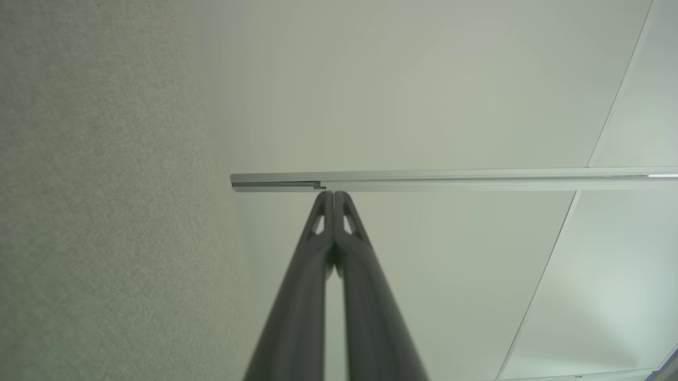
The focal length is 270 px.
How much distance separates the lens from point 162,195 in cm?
23.8

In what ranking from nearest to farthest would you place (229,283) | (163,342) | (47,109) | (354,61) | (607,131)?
1. (47,109)
2. (163,342)
3. (229,283)
4. (354,61)
5. (607,131)

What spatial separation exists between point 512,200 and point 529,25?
1.524 ft

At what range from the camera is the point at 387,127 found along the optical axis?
675 mm

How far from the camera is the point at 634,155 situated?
70.0 centimetres

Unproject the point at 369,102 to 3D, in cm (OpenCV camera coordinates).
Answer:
(7.3, -21.5, 64.2)

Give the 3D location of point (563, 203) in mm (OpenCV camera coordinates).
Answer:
(681, 39, 794)

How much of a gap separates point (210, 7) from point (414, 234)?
79.3 cm

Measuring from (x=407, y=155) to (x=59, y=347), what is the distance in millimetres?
689

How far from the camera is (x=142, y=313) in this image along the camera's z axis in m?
0.210

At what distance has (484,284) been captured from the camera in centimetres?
94.3

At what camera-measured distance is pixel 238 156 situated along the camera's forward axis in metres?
0.704

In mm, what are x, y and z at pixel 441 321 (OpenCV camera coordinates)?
(392, 499, 1031)

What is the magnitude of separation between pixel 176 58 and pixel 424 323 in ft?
3.691

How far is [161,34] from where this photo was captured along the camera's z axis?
0.799 ft

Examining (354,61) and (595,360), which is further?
(595,360)

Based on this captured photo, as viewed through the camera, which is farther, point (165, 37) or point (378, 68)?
point (378, 68)

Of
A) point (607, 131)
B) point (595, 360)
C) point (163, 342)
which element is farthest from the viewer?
point (595, 360)

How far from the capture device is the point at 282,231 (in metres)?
0.829

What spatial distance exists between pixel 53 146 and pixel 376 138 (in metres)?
0.615

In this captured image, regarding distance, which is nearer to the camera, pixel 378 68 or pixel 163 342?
pixel 163 342

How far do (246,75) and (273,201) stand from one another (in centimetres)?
34.6

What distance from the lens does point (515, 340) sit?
1.087m
